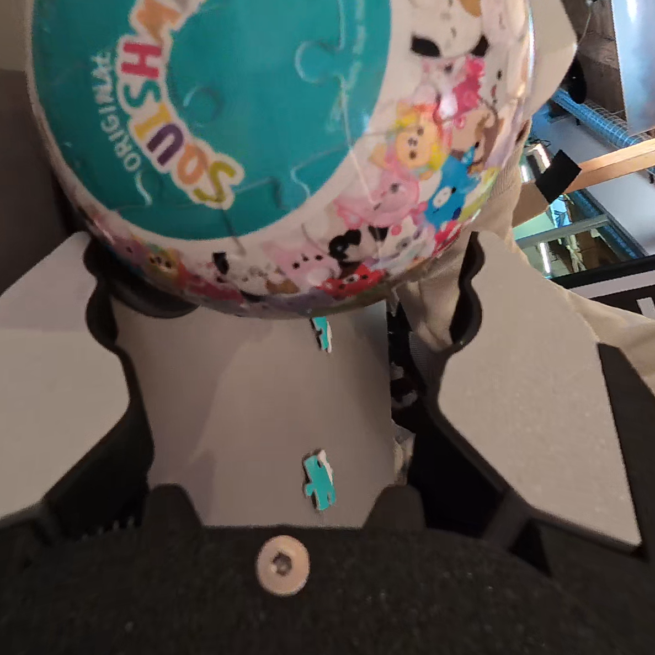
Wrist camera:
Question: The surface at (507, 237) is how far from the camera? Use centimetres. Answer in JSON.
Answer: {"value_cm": 37}

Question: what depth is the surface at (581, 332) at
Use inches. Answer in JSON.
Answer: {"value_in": 4}

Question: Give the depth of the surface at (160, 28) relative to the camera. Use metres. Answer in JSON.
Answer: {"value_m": 0.07}

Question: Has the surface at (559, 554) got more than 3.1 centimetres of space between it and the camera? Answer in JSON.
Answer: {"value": true}

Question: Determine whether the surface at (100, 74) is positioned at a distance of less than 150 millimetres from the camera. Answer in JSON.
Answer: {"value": true}

